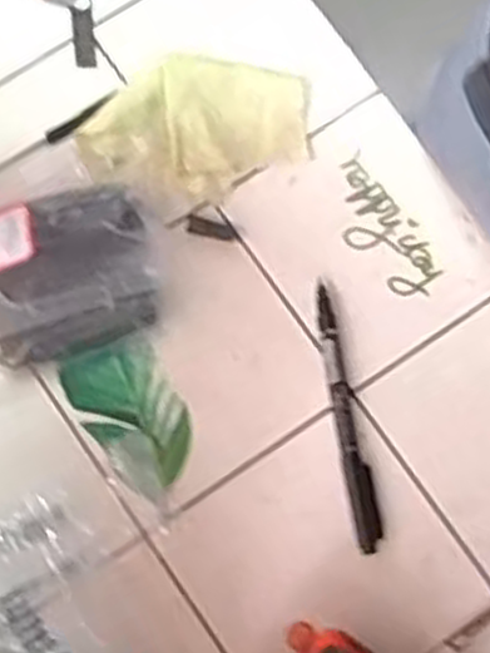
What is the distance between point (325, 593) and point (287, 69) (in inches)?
10.22

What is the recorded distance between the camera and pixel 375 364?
1.494 feet

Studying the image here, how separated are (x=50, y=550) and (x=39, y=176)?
18.4 centimetres

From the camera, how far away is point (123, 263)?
17.92 inches

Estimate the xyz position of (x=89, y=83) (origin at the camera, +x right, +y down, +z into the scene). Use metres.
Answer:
(-0.078, -0.120, 0.499)

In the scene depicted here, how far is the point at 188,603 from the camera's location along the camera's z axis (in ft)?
1.38

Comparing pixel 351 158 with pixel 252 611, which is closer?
pixel 252 611

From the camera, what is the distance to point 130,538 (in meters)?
0.43

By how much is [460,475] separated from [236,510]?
0.346 ft

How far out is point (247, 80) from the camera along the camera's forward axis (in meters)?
0.49

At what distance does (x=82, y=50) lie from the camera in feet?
1.66

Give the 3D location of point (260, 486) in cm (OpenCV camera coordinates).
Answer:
(0.7, 7.5, 43.8)

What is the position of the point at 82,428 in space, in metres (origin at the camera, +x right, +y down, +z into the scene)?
(-0.077, 0.049, 0.446)

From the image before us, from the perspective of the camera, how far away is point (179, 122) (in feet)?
1.60

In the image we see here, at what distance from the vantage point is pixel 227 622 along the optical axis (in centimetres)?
41.7

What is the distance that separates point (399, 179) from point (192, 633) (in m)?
0.24

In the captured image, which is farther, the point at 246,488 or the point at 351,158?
the point at 351,158

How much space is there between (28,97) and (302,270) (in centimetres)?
16.5

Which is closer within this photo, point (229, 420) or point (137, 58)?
point (229, 420)

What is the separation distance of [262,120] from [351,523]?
204mm

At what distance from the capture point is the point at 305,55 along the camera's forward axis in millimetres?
500
